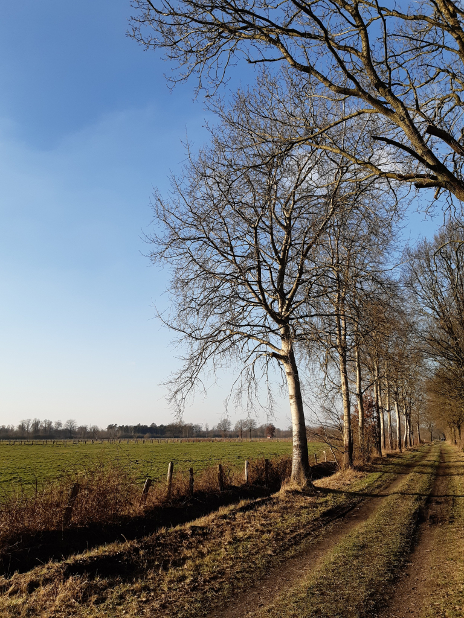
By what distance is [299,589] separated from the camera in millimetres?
5035

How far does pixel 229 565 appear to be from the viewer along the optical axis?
20.0ft

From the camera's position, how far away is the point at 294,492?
11102 millimetres

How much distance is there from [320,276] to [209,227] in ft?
12.2

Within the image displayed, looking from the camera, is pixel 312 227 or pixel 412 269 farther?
pixel 412 269

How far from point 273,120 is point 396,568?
8.19m

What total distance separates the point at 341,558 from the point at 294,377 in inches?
246

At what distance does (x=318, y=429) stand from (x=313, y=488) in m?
5.23

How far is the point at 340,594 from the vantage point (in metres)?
4.86

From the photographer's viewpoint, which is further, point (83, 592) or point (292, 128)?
point (292, 128)

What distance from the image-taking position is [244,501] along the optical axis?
1111 cm

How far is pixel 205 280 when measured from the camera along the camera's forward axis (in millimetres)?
11898

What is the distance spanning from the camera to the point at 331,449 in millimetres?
17672

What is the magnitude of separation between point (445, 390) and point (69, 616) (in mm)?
26709

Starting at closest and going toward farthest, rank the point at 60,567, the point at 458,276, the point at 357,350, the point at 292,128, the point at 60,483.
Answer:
the point at 60,567 < the point at 292,128 < the point at 60,483 < the point at 357,350 < the point at 458,276

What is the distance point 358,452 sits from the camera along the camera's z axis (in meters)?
18.9

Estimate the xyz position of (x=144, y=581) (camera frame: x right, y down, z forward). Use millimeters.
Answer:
(-1301, 4066, 5617)

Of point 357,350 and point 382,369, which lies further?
point 382,369

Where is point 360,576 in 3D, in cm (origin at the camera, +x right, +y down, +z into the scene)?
(185, 386, 544)

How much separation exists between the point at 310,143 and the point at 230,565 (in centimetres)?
751

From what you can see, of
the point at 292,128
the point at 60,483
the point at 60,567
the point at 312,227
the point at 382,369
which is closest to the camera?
the point at 60,567

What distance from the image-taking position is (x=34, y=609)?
4.90 m

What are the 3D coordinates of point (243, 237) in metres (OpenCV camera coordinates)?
(0.37, -2.35, 12.39)
